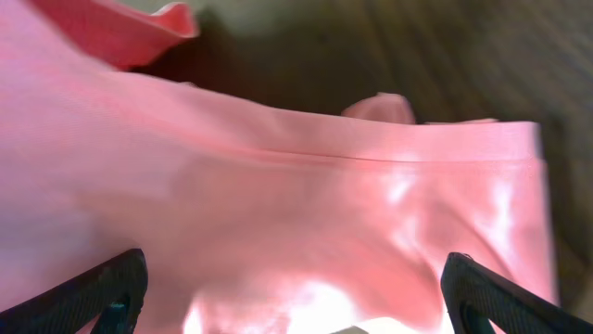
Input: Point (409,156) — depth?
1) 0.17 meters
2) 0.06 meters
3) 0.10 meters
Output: 1
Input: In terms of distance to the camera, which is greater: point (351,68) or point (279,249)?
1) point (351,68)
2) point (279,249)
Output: 1
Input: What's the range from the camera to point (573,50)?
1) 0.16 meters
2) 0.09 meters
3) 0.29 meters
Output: 1
